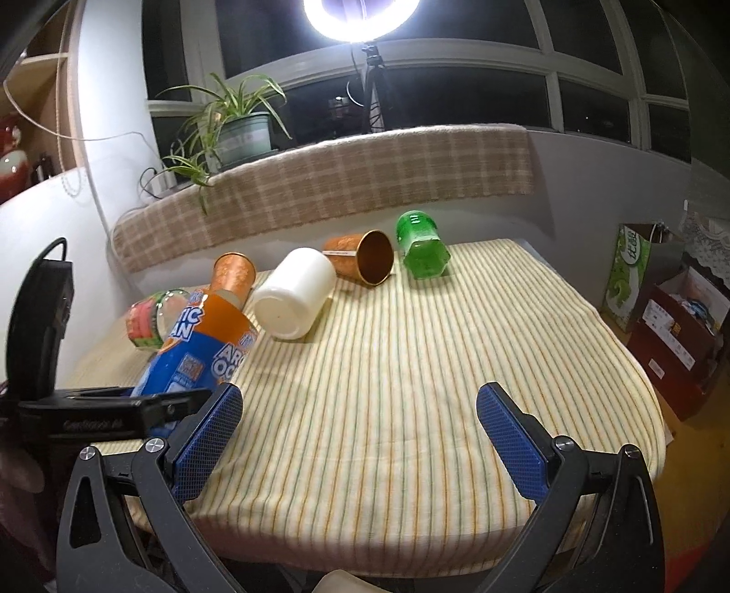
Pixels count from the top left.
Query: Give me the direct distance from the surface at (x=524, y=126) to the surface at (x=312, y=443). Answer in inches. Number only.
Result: 56.9
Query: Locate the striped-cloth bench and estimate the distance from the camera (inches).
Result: (x=411, y=388), 8.8 inches
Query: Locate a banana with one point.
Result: no banana in view
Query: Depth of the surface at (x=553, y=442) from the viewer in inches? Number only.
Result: 2.4
